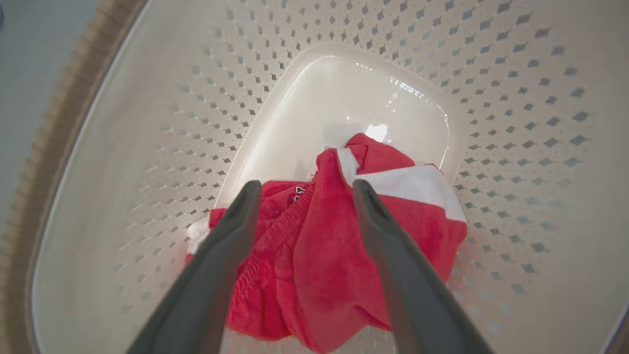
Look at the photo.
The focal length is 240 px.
Find out if the clothing seen at x=319, y=255 is farther than 27 centimeters from the camera
(yes/no) No
Depth estimate for the basket seen at x=148, y=148, please. Round it. 14 centimeters
Report the point-to-point distance between the point at x=347, y=161 and the point at x=72, y=157. Round it. 15 centimeters
